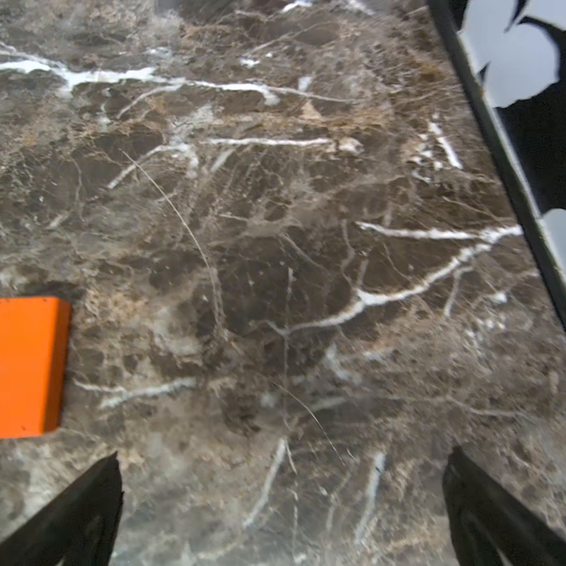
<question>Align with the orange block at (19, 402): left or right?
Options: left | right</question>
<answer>left</answer>
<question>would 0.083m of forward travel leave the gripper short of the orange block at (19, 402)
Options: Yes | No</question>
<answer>No</answer>
